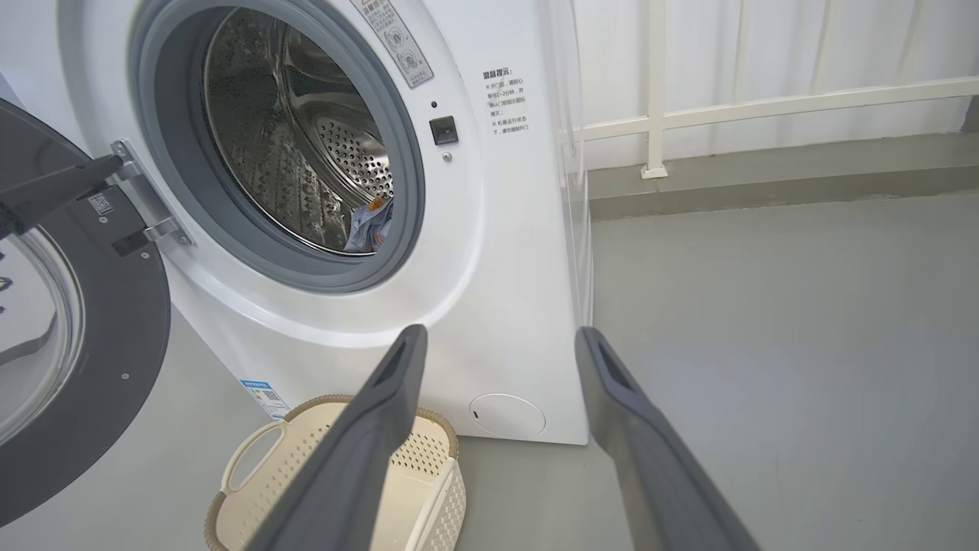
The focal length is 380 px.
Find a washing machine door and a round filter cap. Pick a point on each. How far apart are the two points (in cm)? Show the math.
Washing machine door: at (114, 329), depth: about 40.1 cm
Round filter cap: at (505, 415), depth: about 49.0 cm
Difference across the image: about 45.2 cm
Depth difference = 49.0 - 40.1 = 8.9 cm
Straight-line distance = sqrt(difference across the image^2 + depth difference^2) = sqrt(45.2^2 + 8.9^2) = 46.1 cm
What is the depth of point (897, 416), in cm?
45.0
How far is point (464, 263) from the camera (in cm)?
38.7
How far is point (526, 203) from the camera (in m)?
0.32
